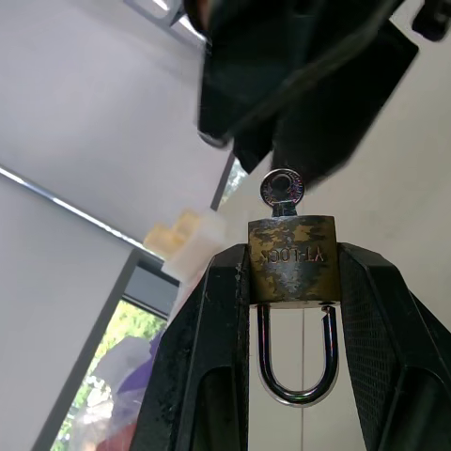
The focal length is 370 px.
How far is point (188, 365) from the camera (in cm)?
6.1
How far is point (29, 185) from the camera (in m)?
0.85
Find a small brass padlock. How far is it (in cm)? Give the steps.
Pixel: (291, 246)
Edge pixels: (290, 170), (300, 406)
Size in the image = √((300 − 290)² + (406 − 170)²) = 236 px
Real size ≈ 6.3 cm
Distance = focal length × real size / size in the image = 370 × 6.3 / 236 = 9.9 cm
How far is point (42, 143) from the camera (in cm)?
90.8
